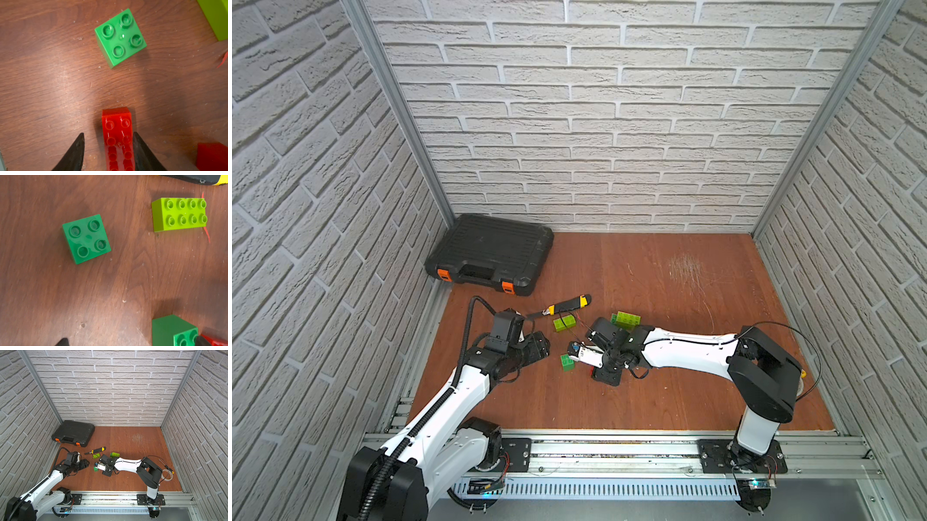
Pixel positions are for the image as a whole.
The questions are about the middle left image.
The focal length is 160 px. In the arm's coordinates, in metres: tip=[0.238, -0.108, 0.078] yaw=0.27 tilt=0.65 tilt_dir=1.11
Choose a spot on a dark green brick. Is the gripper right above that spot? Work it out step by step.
Dark green brick: at (175, 341)
Where the gripper would land: (102, 306)
Offset right in the image ≈ 0.058 m
Offset up in the image ≈ -0.027 m
Image right, in the arm's axes = (cos(yaw), sin(yaw)) = (cos(0.27), sin(0.27)) = (0.964, 0.267)
Image up, in the arm's axes = (-sin(yaw), cos(yaw)) = (-0.267, 0.964)
Move = offset right × image right + offset up × image up = 0.058 × (0.964, 0.267) + (-0.027) × (-0.267, 0.964) = (0.063, -0.011) m
Goal = tip + move = (0.238, -0.108) + (0.063, -0.011) = (0.301, -0.119) m
Distance to move = √(0.063² + (-0.011)²) = 0.064 m
Lined up (within 0.02 m)? 0.064 ≥ 0.02, so no
